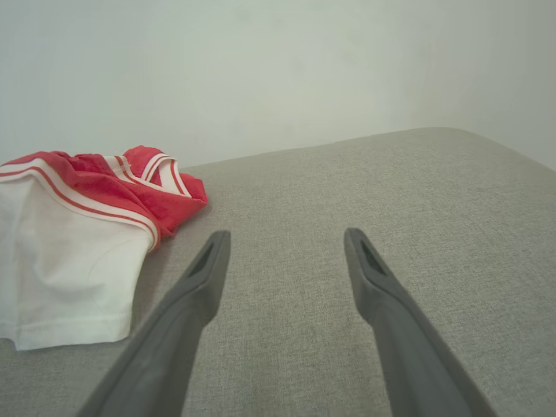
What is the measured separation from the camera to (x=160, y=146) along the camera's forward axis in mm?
644

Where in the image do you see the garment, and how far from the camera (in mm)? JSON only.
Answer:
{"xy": [59, 254], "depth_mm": 200}

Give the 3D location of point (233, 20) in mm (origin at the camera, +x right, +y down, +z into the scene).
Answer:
(-79, -341, 543)

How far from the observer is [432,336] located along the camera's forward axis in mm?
62

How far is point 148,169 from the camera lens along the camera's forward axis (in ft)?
1.07

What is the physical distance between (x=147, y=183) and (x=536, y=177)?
41.1cm

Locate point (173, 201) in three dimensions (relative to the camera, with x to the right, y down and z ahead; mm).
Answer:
(-98, -7, 278)

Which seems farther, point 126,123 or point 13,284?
point 126,123

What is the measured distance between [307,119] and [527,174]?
1.376ft

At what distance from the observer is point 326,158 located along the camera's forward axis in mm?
405

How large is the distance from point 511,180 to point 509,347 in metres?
0.22

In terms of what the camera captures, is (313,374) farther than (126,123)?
No

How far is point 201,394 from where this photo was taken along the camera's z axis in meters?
0.16

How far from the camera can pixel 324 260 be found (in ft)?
0.74

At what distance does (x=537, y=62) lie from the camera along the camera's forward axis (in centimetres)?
57.2

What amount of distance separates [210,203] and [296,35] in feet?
1.33

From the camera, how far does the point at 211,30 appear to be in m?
0.55

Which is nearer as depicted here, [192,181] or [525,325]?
[525,325]
